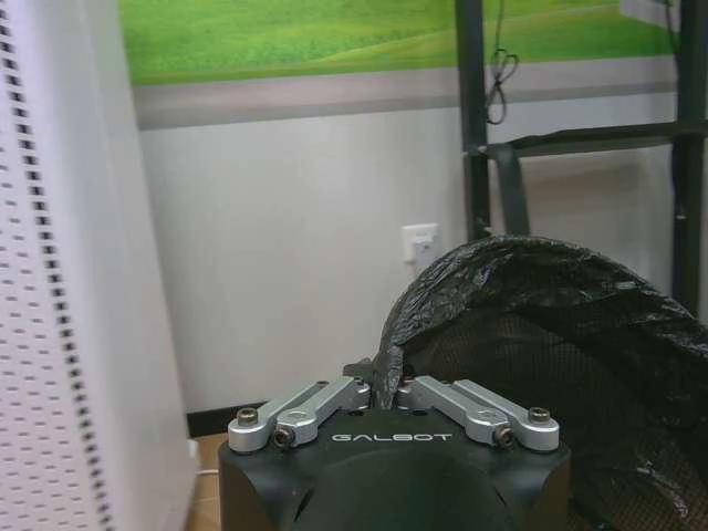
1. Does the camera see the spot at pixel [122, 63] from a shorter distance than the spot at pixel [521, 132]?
Yes.
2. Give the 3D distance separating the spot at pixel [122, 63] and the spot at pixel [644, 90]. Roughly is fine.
1.13 m.
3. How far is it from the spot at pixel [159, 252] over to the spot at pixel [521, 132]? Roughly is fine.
0.86 m.
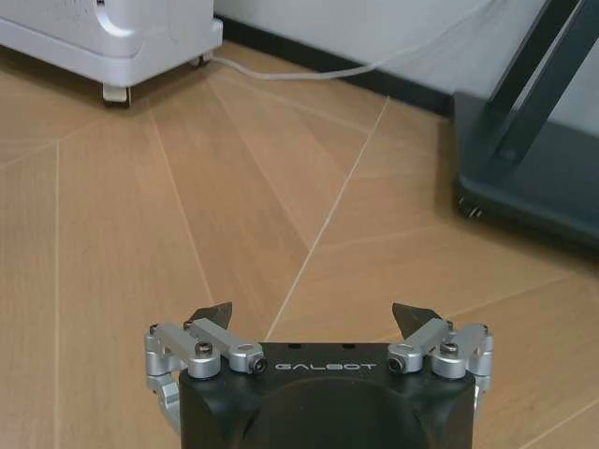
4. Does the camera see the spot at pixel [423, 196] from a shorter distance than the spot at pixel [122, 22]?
No.
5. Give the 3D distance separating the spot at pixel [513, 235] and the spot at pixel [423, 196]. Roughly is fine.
0.16 m.
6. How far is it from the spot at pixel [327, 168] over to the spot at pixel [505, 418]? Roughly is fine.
0.43 m.
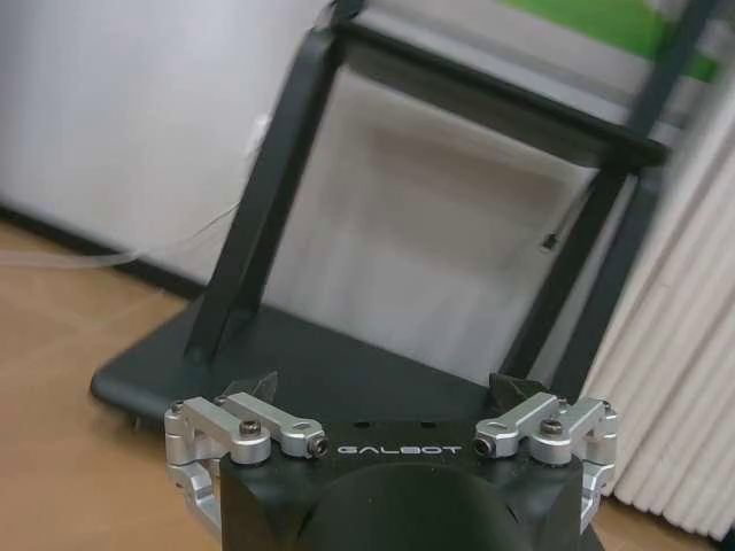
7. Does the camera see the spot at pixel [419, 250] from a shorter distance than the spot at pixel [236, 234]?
No.
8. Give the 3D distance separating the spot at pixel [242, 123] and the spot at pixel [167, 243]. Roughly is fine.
0.31 m.
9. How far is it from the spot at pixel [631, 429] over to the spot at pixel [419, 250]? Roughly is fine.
0.51 m.
